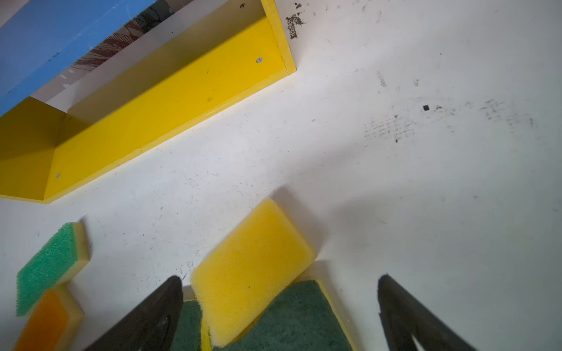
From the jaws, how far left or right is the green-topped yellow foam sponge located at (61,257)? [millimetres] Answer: left: 309 millimetres
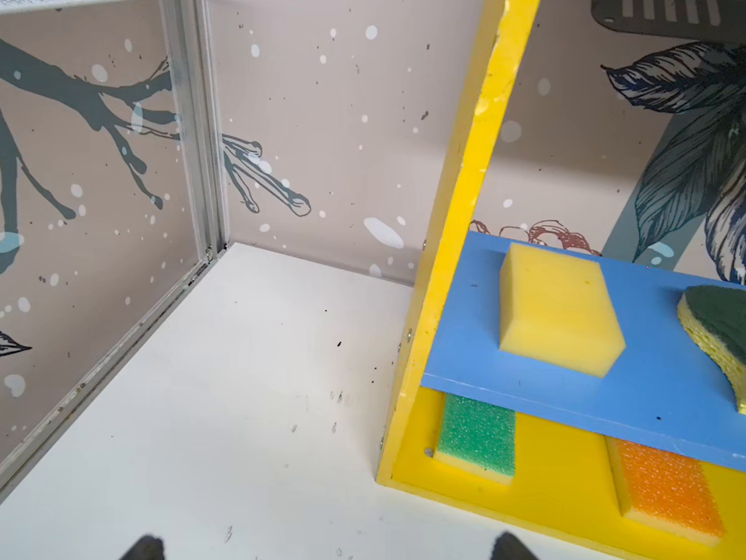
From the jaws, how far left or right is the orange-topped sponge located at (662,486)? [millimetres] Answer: right: 292 millimetres
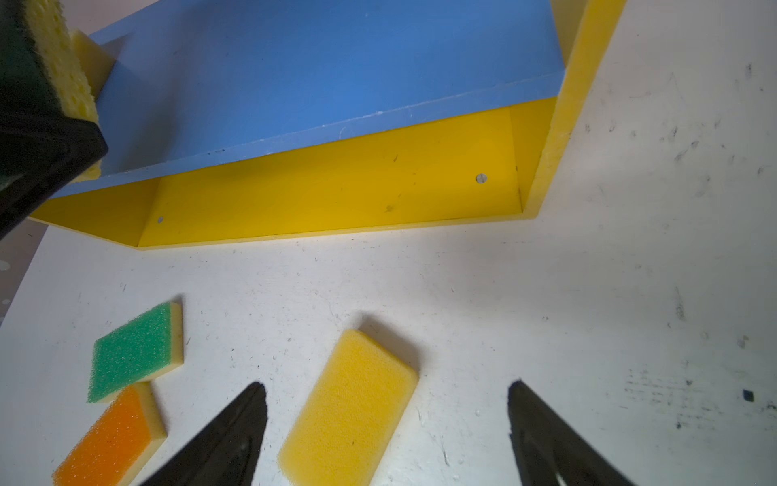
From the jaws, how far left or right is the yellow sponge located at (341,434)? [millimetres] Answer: left: 34 millimetres
